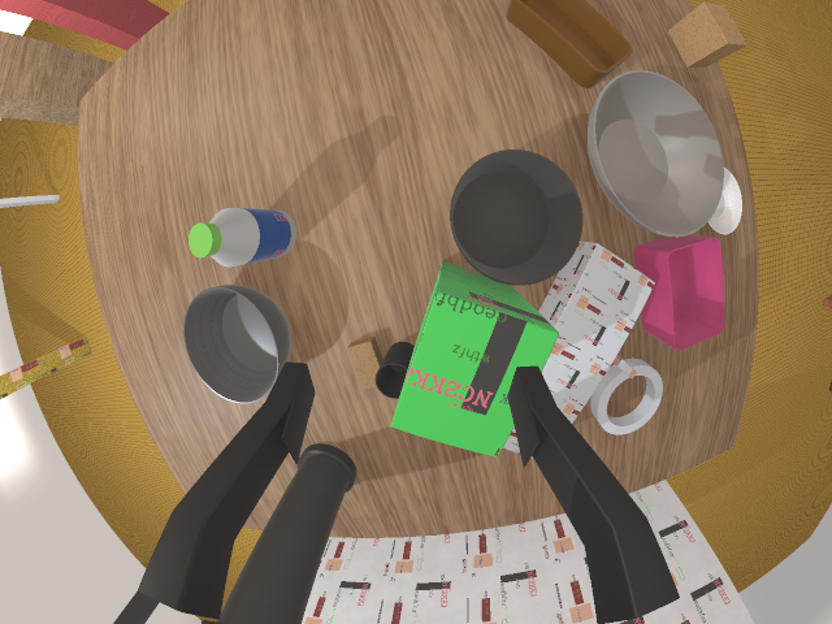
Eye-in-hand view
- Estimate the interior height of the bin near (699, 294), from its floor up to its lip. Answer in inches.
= 2.8
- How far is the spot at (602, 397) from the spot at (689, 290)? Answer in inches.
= 7.4
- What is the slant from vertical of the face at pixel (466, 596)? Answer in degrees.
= 0
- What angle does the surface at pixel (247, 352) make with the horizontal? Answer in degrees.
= 0
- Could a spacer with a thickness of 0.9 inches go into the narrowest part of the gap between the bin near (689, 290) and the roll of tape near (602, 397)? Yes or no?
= yes
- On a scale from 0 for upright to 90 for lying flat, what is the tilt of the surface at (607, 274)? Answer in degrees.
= 90
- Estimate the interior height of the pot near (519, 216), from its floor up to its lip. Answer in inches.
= 3.5
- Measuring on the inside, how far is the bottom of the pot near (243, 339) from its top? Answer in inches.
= 2.5
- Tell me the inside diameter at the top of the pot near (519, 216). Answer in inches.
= 4.3
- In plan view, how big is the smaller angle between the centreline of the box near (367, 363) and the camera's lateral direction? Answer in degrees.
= 73
